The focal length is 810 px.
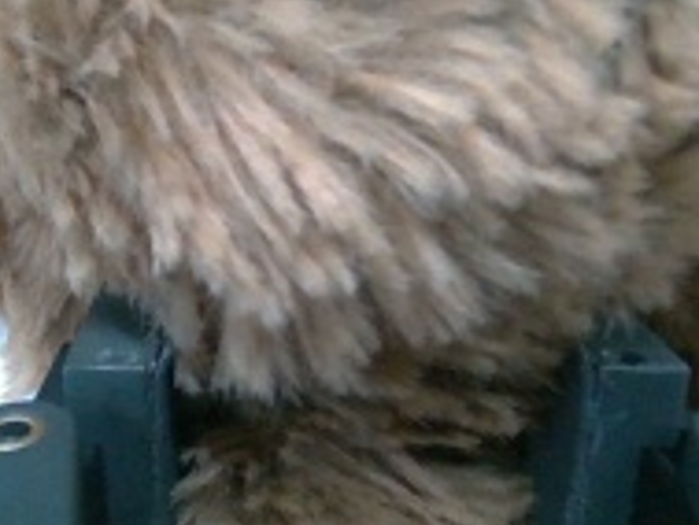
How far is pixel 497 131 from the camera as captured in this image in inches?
2.65

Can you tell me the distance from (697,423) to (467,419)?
0.022 m

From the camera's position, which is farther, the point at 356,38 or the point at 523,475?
the point at 523,475

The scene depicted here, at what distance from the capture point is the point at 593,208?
0.073m

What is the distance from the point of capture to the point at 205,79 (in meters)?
0.069

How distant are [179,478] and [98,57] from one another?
0.140ft

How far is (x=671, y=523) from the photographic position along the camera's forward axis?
74 mm

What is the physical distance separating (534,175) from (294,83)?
0.022 meters

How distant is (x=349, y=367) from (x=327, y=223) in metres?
0.016

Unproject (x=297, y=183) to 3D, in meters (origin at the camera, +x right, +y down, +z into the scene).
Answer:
(-0.004, -0.007, 0.067)

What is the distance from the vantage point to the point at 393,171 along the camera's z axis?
6.7cm

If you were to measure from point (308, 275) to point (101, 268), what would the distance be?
2.1cm

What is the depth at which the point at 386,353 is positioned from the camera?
78mm

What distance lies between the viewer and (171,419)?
0.079 meters

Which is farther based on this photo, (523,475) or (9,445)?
(523,475)

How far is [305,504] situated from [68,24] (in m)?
0.052

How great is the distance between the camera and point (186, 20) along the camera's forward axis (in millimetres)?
68

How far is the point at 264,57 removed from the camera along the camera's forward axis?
0.068m

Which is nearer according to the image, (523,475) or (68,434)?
(68,434)

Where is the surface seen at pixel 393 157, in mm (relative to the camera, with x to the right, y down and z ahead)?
(3, -9, 67)

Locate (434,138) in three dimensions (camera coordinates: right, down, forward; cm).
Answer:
(0.7, -1.0, 6.7)
